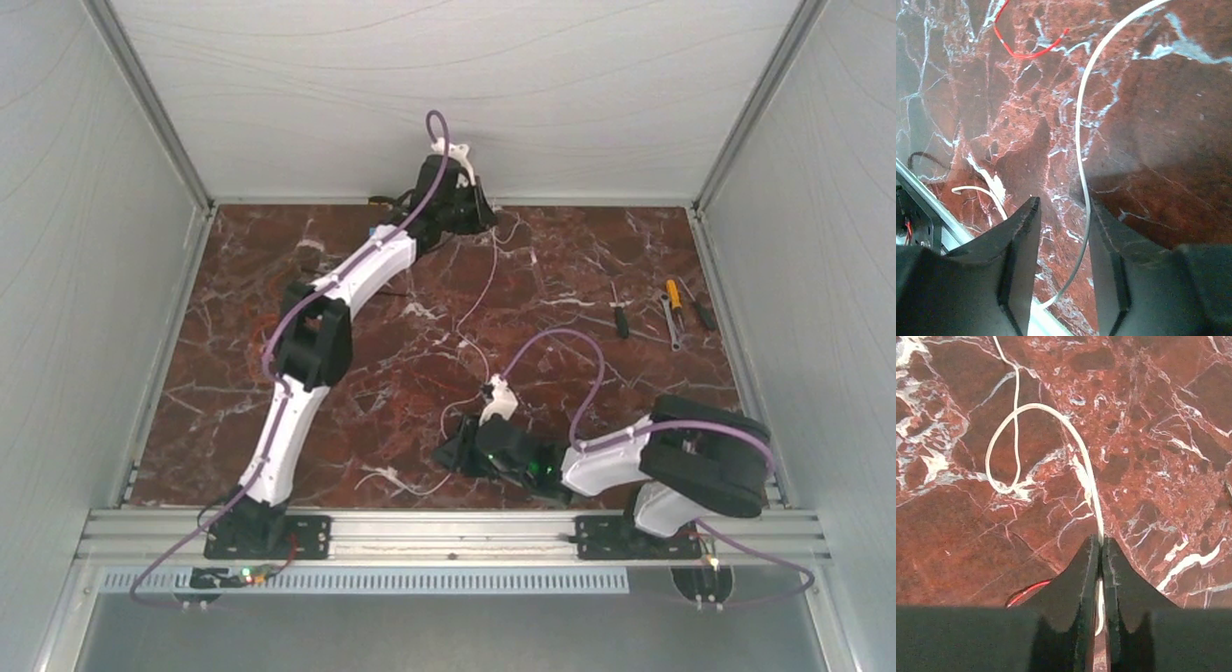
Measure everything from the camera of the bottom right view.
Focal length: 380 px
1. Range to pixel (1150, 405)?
36.5 cm
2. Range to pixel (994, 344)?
30.4 cm
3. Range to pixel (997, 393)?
29.9 cm
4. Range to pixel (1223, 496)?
39.0 cm
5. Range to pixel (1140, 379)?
36.4 cm
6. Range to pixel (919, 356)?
27.8 cm
